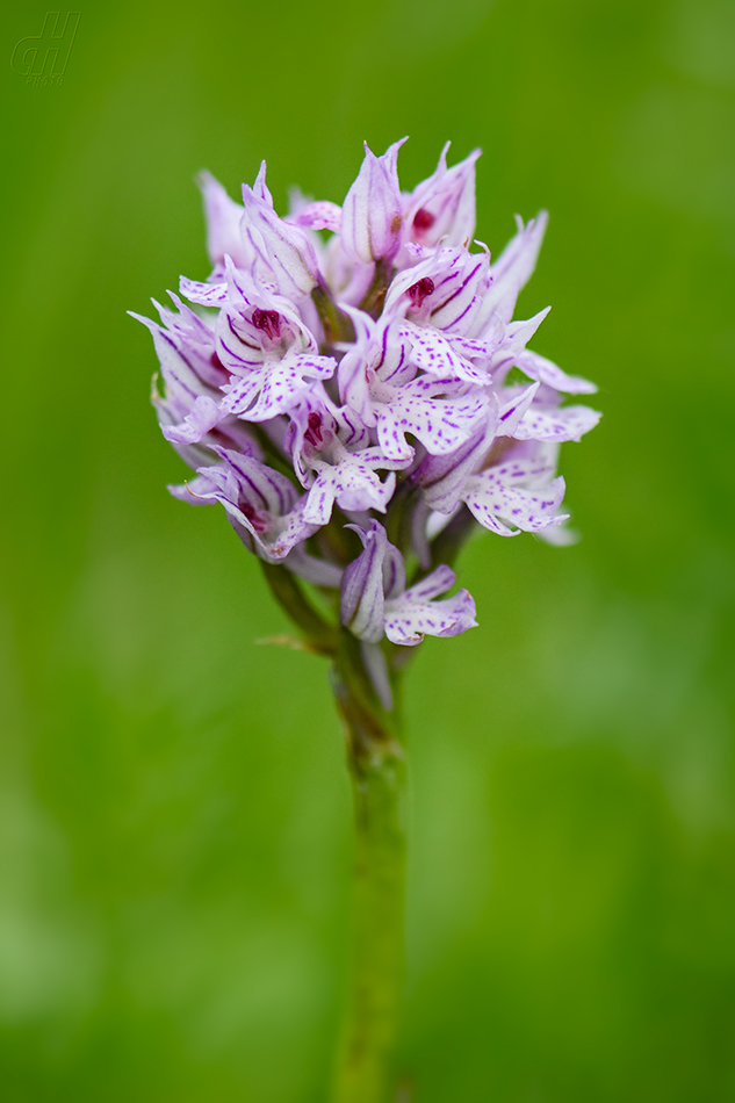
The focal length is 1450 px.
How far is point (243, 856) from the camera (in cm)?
17.6
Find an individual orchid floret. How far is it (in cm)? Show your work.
Position in the image: (260, 347)
Edges: (225, 258), (289, 408)
Size in the image = sqrt((289 - 225)^2 + (408 - 258)^2) = 163 px
Real size: about 1.3 cm
Depth = focal length * real size / size in the image = 1450 * 1.3 / 163 = 11.6 cm
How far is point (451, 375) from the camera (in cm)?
11.3
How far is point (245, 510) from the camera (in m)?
0.12
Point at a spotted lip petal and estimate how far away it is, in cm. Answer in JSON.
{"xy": [429, 611], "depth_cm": 12.0}
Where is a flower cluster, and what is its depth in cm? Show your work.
Position in the image: (366, 389)
Edges: (261, 170), (456, 633)
Size in the image = sqrt((456 - 261)^2 + (633 - 170)^2) = 502 px
Real size: about 4.1 cm
Depth = focal length * real size / size in the image = 1450 * 4.1 / 502 = 11.8 cm
